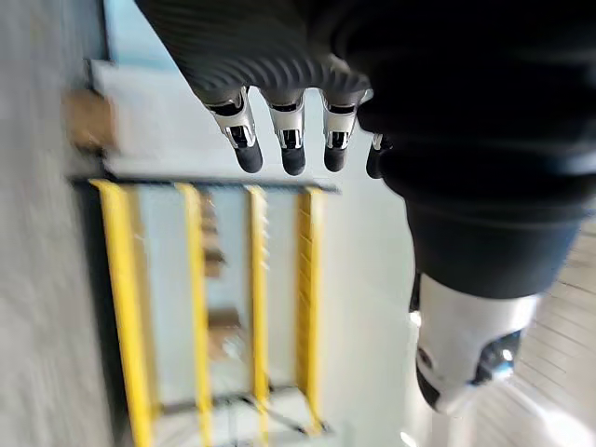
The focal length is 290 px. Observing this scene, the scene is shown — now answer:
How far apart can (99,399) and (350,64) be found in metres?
1.839

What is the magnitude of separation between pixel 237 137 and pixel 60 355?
1419mm

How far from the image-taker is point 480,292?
0.075 meters

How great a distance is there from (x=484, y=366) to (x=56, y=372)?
4.868 ft

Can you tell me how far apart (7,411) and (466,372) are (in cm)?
130.5

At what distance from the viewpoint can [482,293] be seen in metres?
0.075

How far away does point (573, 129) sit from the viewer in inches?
1.87

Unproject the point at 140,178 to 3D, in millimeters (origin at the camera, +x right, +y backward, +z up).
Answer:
(-798, -1421, 301)

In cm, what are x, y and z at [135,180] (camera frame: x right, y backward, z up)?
(-81.9, -141.8, 29.2)

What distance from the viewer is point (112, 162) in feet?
4.473

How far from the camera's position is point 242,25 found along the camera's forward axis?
6.8 centimetres

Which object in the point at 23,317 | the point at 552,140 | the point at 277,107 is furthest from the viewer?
the point at 23,317

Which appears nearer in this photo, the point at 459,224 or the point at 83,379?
the point at 459,224

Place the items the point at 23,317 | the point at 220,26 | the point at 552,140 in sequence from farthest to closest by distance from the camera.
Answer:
the point at 23,317 → the point at 220,26 → the point at 552,140

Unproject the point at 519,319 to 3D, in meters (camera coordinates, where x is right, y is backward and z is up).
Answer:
(0.058, -0.078, -0.021)

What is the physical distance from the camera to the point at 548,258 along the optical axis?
2.60 inches

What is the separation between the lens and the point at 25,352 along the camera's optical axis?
0.948m

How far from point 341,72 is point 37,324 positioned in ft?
4.455

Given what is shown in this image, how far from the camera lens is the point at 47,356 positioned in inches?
41.36

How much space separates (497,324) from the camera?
0.259 ft

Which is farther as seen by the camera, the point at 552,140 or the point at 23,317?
the point at 23,317

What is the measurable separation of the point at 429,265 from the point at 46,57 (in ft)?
4.839
